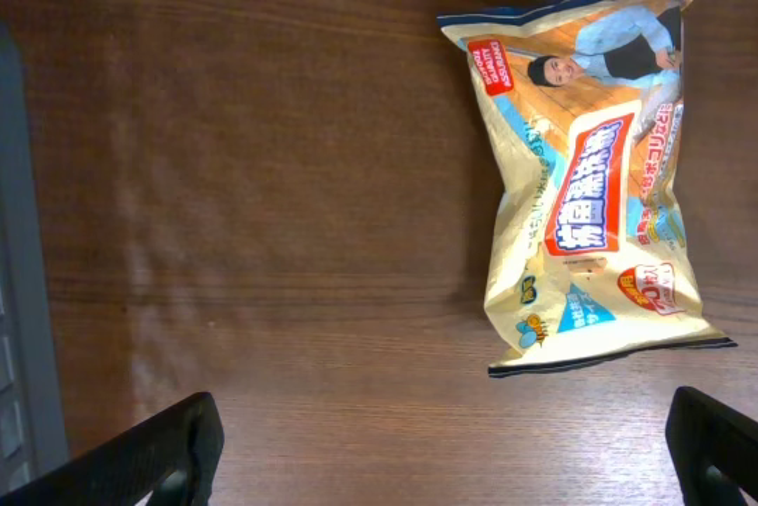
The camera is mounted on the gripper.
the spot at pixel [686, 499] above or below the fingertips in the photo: below
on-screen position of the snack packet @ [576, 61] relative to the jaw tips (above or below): above
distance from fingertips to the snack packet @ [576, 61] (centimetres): 19.4
